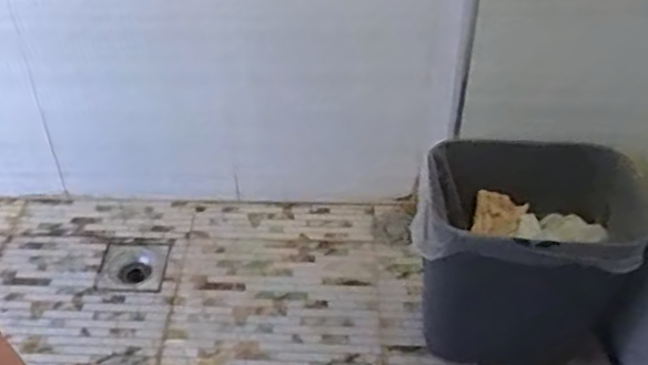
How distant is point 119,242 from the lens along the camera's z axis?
1.113 metres

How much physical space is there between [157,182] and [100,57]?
0.248 metres

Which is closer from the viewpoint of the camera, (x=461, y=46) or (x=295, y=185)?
(x=461, y=46)

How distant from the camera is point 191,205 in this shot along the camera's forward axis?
1.177 metres

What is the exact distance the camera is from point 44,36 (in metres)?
0.976

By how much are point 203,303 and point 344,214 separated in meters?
0.280

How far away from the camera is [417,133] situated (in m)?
1.043

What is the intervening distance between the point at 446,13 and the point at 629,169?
28.5 centimetres

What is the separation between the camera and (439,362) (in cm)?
92.6

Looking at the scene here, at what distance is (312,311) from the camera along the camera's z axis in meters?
0.980

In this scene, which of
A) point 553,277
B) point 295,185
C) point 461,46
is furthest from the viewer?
point 295,185

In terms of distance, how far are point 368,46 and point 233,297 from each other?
403mm

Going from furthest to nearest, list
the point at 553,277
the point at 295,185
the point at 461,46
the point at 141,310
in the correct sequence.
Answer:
the point at 295,185, the point at 141,310, the point at 461,46, the point at 553,277

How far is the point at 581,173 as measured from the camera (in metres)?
0.921

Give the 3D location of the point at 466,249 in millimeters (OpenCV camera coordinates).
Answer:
(154, 72, 770)

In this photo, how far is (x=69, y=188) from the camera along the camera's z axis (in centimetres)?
116.1

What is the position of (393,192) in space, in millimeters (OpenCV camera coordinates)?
(112, 16, 1142)

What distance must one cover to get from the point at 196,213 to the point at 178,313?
21.9 centimetres

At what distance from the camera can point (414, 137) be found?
3.455 ft

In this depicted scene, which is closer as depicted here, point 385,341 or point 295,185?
point 385,341

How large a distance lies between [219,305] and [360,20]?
44.0cm

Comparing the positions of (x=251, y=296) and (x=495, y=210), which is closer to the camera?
(x=495, y=210)

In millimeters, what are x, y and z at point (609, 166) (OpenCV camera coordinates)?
(343, -18, 866)
